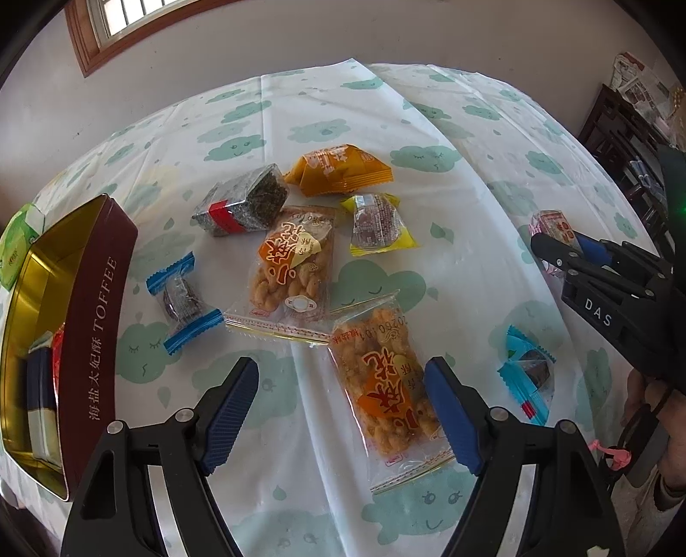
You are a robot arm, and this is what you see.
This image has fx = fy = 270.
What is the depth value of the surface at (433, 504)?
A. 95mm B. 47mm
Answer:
A. 95mm
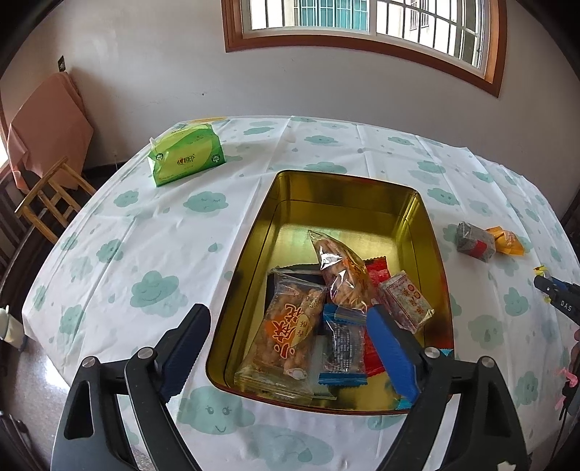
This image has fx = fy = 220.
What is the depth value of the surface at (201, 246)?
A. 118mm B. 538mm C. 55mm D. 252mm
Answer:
D. 252mm
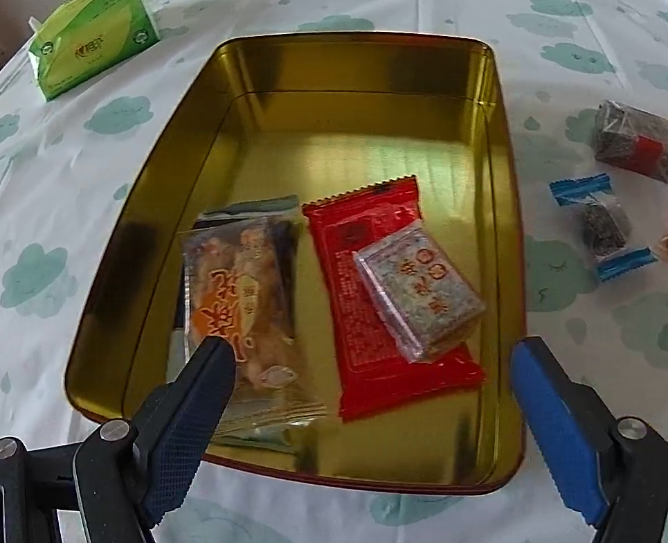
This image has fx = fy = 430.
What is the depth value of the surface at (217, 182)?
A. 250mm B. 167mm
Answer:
A. 250mm
